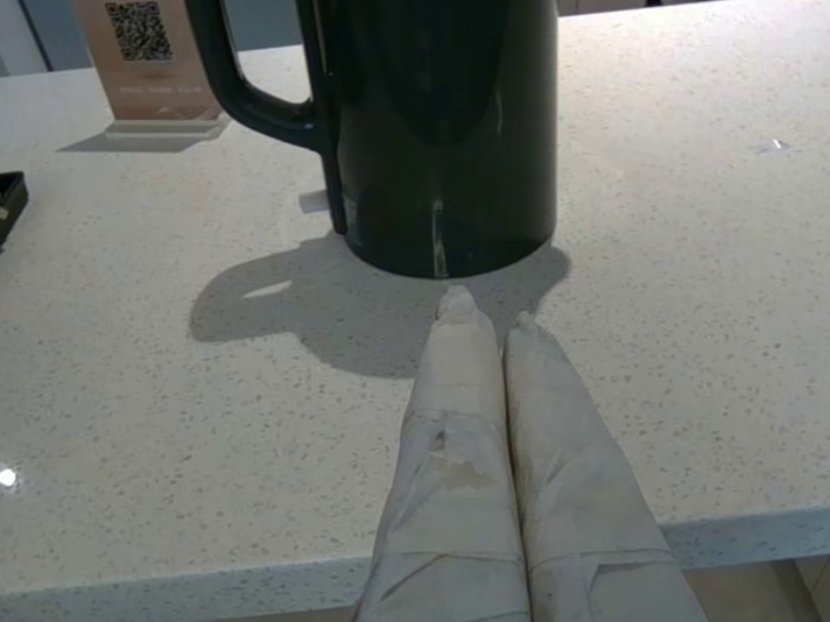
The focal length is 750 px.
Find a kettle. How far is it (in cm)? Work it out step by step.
Location: (443, 113)
Edges: (244, 125), (556, 125)
Span in the image = 556 − 244 = 312 px
Actual span ≈ 17.2 cm
Distance = focal length × actual span / span in the image = 750 × 17.2 / 312 = 41.3 cm
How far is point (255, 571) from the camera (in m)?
0.31
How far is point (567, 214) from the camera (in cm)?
48.3
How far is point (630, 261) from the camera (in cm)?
44.5
